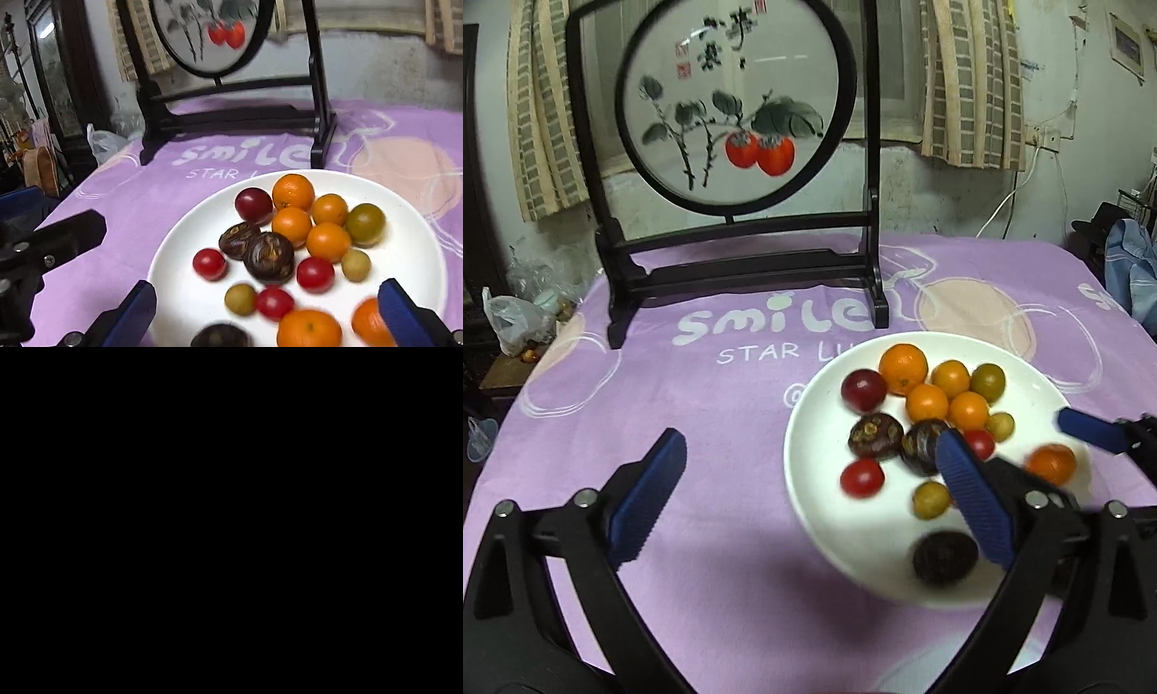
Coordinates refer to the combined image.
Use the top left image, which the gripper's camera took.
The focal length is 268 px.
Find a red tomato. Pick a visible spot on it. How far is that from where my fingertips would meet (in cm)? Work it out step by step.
Where the fingertips would meet: pixel (271, 279), depth ≈ 12.9 cm
Red tomato: pixel (274, 303), depth ≈ 18.2 cm
Forward = object depth − fingertip depth = 18.2 − 12.9 = 5.3 cm
Right of the fingertips ≈ 0.3 cm
Down from the fingertips ≈ 3.3 cm
Distance = √(forward² + right² + down²) = √(5.3² + 0.3² + 3.3²) = 6.3 cm
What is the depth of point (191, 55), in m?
0.394
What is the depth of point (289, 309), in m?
0.182
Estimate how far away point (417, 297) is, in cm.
17.5
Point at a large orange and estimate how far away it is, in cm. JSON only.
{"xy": [309, 338], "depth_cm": 14.8}
